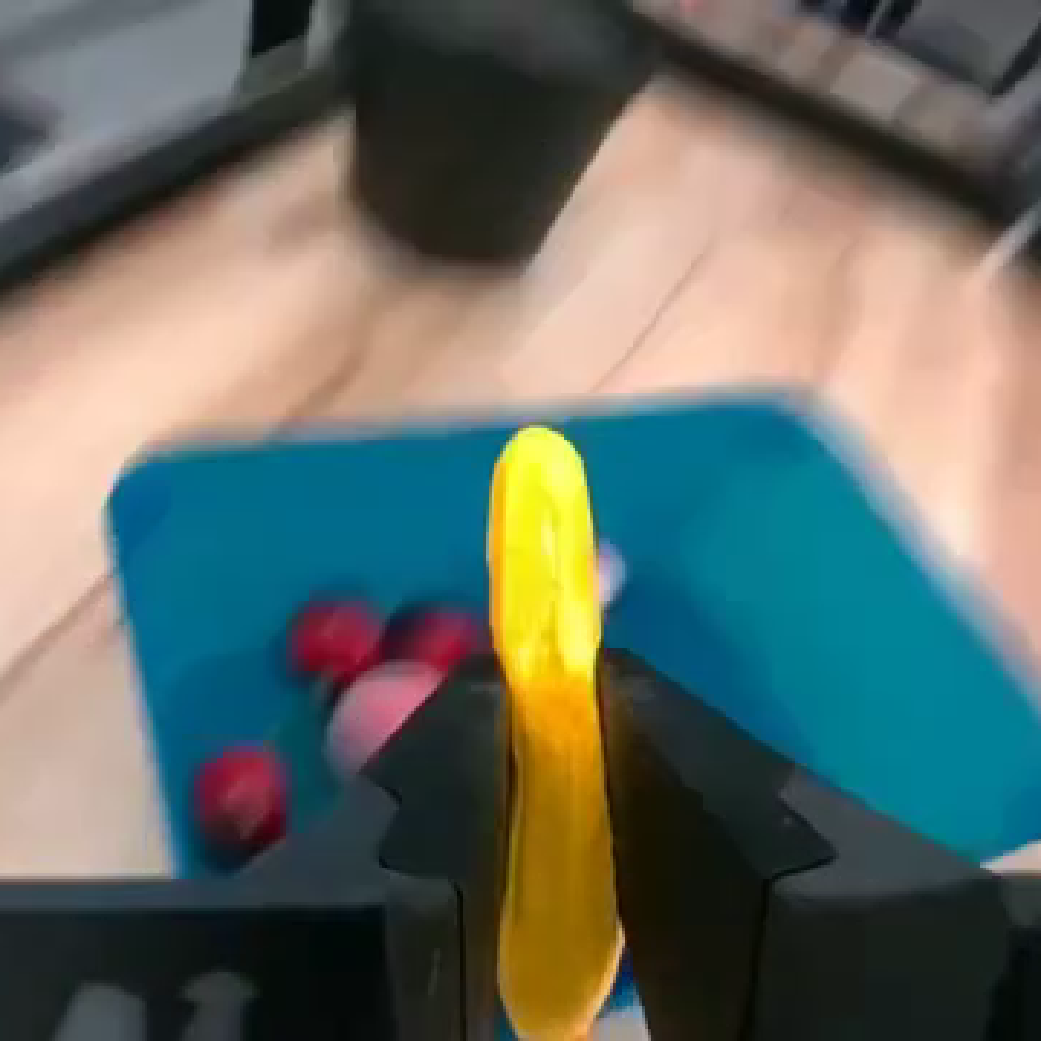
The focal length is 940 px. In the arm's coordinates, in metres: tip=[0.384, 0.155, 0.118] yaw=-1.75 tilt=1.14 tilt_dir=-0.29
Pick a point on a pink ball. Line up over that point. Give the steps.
Pink ball: pixel (368, 704)
Spot straight below the gripper: (544, 693)
Gap right in the picture ≈ -0.010 m
Gap up in the picture ≈ 0.053 m
Picture right, in the arm's axes = (cos(yaw), sin(yaw)) = (cos(-1.75), sin(-1.75)) = (-0.178, -0.984)
Picture up, in the arm's axes = (-sin(yaw), cos(yaw)) = (0.984, -0.178)
Move = gap right × picture right + gap up × picture up = -0.010 × (-0.178, -0.984) + 0.053 × (0.984, -0.178) = (0.054, 0.000) m
Goal = tip + move = (0.384, 0.155) + (0.054, 0.000) = (0.438, 0.155) m
Length of the move = √(0.054² + 0.000²) = 0.054 m
Lined up before the move (within 0.02 m)? 0.054 ≥ 0.02, so no
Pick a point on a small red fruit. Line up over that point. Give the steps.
Small red fruit: pixel (336, 637)
Spot straight below the gripper: (544, 693)
Gap right in the picture ≈ -0.017 m
Gap up in the picture ≈ 0.078 m
Picture right, in the arm's axes = (cos(yaw), sin(yaw)) = (cos(-1.75), sin(-1.75)) = (-0.178, -0.984)
Picture up, in the arm's axes = (-sin(yaw), cos(yaw)) = (0.984, -0.178)
Move = gap right × picture right + gap up × picture up = -0.017 × (-0.178, -0.984) + 0.078 × (0.984, -0.178) = (0.080, 0.003) m
Goal = tip + move = (0.384, 0.155) + (0.080, 0.003) = (0.464, 0.158) m
Length of the move = √(0.080² + 0.003²) = 0.080 m
Lined up before the move (within 0.02 m)? 0.080 ≥ 0.02, so no
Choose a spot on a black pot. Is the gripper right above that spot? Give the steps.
Black pot: pixel (495, 82)
Spot straight below the gripper: (544, 693)
Gap right in the picture ≈ 0.006 m, after correcting for the viewing angle (in raw pixels, the point is left of the landing spot)
Gap up in the picture ≈ 0.250 m
Picture right, in the arm's axes = (cos(yaw), sin(yaw)) = (cos(-1.75), sin(-1.75)) = (-0.178, -0.984)
Picture up, in the arm's axes = (-sin(yaw), cos(yaw)) = (0.984, -0.178)
Move = gap right × picture right + gap up × picture up = 0.006 × (-0.178, -0.984) + 0.250 × (0.984, -0.178) = (0.245, -0.050) m
Goal = tip + move = (0.384, 0.155) + (0.245, -0.050) = (0.629, 0.105) m
Length of the move = √(0.245² + (-0.050)²) = 0.250 m
Lined up (within 0.02 m)? 0.250 ≥ 0.02, so no
